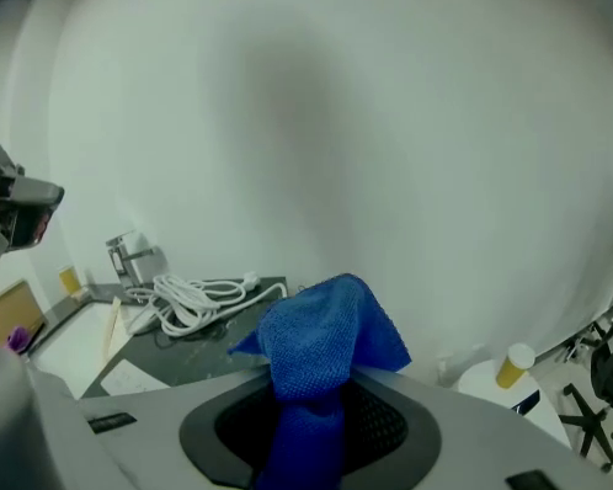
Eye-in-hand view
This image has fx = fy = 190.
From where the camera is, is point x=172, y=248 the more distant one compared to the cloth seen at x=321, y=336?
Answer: yes
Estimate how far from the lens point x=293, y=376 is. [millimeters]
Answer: 71 millimeters
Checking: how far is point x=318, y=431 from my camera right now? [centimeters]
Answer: 6.3 centimeters
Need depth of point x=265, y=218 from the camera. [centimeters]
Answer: 48.2 centimeters
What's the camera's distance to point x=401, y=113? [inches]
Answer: 16.2 inches
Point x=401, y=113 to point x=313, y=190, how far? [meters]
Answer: 0.318 meters
